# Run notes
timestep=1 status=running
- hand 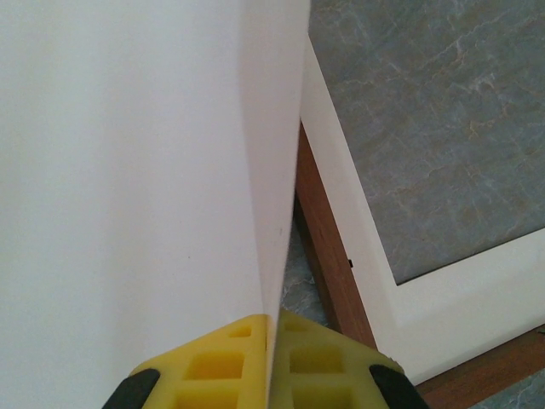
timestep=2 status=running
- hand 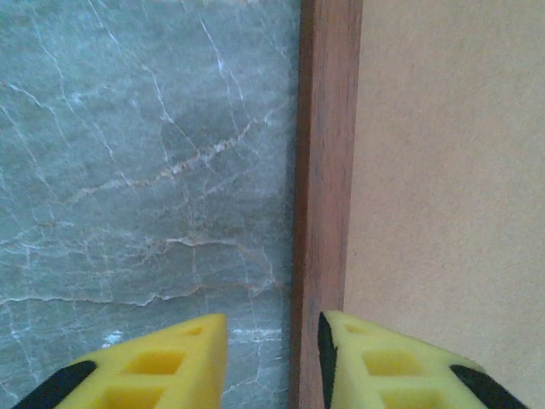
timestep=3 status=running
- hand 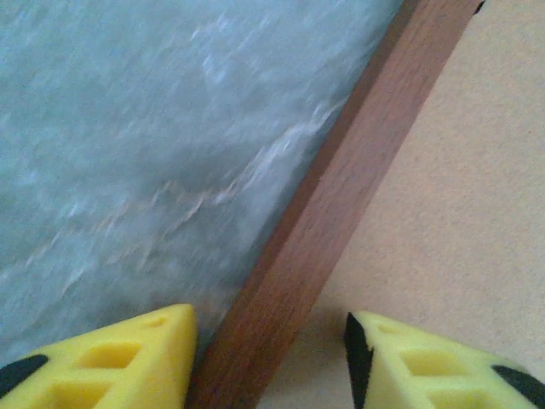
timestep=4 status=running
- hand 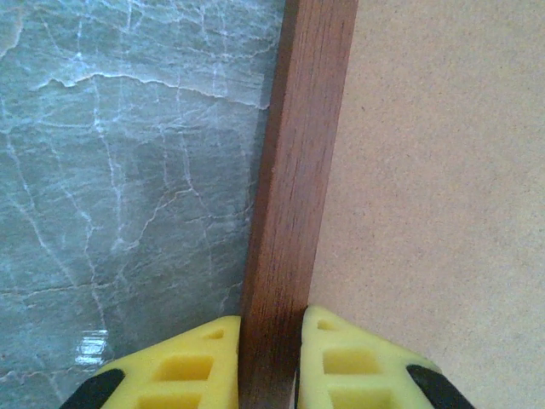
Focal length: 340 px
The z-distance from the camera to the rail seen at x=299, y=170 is 3.2 inches.
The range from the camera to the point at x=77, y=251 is 3.4 inches.
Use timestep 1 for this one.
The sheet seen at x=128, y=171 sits 6.4 inches from the camera.
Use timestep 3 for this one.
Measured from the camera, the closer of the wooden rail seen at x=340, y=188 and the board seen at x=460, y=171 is the wooden rail.
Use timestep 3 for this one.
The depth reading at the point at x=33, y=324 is 3.4 inches.
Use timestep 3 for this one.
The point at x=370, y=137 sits 3.3 inches from the camera.
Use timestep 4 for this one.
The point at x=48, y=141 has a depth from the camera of 3.3 inches.
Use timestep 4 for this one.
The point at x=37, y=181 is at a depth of 3.3 inches.
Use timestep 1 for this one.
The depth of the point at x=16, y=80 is 6.3 inches.
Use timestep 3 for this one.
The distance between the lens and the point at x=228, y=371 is 3.2 inches.
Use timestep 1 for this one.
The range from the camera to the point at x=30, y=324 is 5.7 inches.
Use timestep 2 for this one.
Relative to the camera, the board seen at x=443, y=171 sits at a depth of 5.1 inches.
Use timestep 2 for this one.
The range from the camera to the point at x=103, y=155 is 4.2 inches.
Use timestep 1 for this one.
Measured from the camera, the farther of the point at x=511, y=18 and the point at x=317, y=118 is the point at x=511, y=18.
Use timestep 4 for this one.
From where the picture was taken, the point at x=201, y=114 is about 3.6 inches away.
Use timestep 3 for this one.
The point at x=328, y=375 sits 4.1 inches from the camera.
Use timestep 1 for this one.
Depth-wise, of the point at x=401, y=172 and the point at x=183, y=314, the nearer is the point at x=183, y=314.
